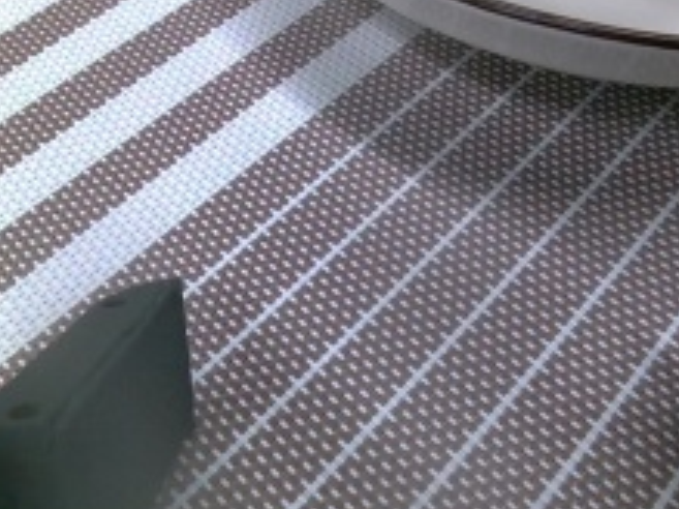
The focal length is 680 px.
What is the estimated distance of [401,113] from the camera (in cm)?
13.4

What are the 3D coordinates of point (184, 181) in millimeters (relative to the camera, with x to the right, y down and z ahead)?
(-29, -14, 128)

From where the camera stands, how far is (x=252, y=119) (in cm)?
13.5

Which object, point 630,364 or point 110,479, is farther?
point 630,364

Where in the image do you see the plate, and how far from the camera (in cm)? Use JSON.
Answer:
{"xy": [655, 10], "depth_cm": 13.3}

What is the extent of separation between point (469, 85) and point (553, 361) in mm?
61

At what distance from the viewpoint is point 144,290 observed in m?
0.087

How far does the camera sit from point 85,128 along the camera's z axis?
137 mm

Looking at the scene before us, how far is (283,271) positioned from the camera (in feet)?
0.383

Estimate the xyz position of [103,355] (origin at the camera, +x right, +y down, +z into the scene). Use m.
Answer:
(-0.025, 0.011, 0.073)

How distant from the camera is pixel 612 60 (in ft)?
0.333

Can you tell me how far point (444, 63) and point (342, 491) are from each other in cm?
8.8

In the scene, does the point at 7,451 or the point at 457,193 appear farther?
the point at 457,193

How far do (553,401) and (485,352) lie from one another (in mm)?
13

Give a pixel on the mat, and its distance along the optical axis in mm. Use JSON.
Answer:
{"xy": [35, 103], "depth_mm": 141}

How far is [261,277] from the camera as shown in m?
0.116

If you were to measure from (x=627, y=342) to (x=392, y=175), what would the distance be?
5.1 centimetres

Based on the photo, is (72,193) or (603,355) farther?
(72,193)

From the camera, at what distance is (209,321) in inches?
4.43
